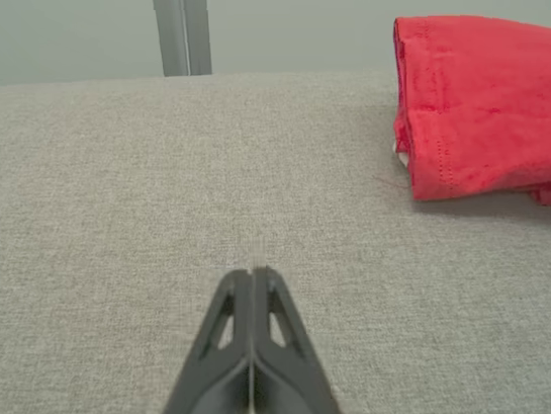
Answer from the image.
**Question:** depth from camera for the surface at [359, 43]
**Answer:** approx. 76.6 centimeters

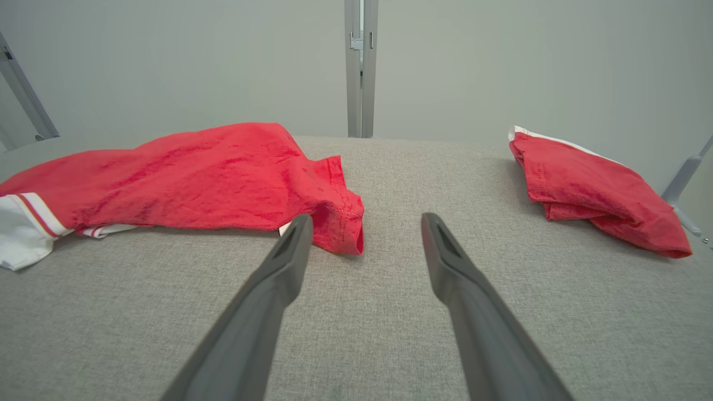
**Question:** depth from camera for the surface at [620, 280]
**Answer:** approx. 21.9 centimeters

